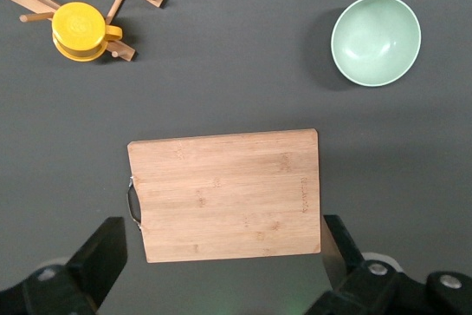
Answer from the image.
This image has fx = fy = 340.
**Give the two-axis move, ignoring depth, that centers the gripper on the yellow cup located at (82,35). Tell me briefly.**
21.2 centimeters left and 13.8 centimeters up, then it's aligned.

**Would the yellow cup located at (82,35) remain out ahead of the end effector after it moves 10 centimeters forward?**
Yes

